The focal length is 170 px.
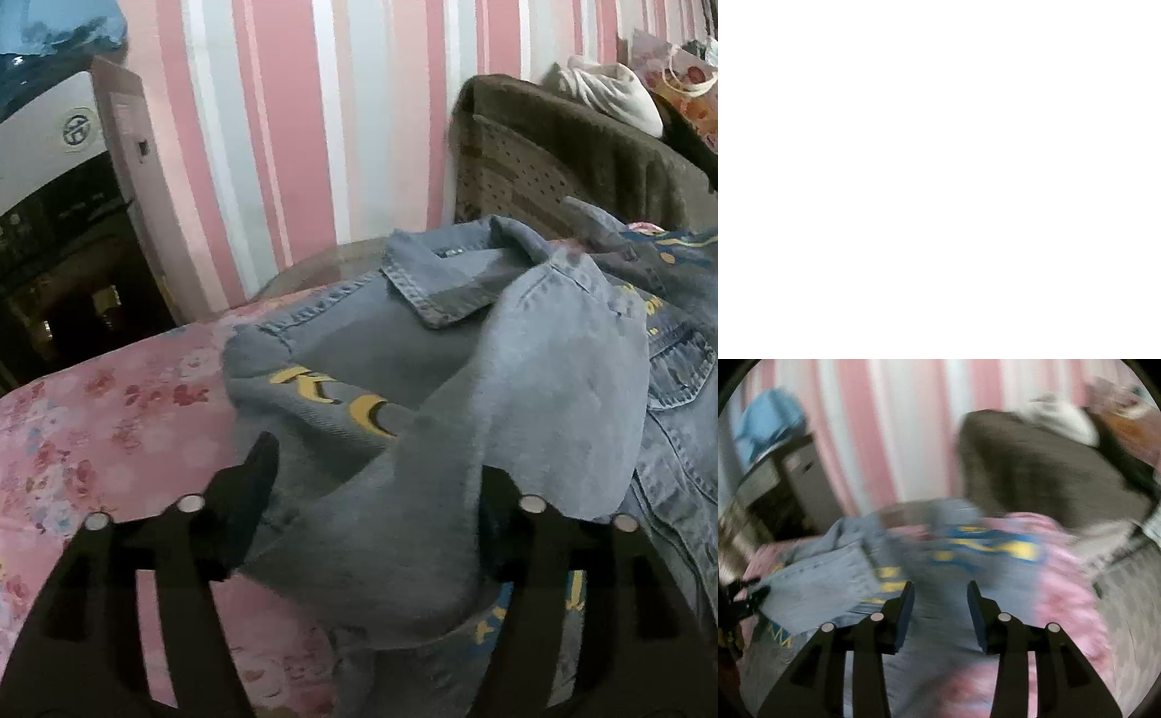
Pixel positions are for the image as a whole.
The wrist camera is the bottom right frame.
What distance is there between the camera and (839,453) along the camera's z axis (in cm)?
60.7

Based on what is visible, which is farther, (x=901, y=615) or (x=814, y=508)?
(x=814, y=508)

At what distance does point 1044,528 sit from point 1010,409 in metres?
0.586

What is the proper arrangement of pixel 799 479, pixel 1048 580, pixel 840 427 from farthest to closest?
pixel 840 427, pixel 799 479, pixel 1048 580

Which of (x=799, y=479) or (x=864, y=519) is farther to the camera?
(x=799, y=479)

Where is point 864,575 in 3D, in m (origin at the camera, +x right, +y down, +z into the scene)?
(-0.111, 0.051, 0.229)

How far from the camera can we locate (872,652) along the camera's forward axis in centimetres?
5.1

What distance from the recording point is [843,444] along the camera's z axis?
58.2 centimetres

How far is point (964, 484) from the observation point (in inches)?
29.23

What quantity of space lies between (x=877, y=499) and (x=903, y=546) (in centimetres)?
60.7

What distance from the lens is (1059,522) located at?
30.5 centimetres

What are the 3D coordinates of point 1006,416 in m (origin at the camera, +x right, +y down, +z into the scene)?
(0.265, -0.492, 0.500)

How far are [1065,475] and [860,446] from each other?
74.9cm

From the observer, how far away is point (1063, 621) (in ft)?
0.563

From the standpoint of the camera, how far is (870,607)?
20.3 centimetres

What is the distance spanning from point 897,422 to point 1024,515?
1.961ft

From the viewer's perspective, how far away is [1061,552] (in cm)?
25.7
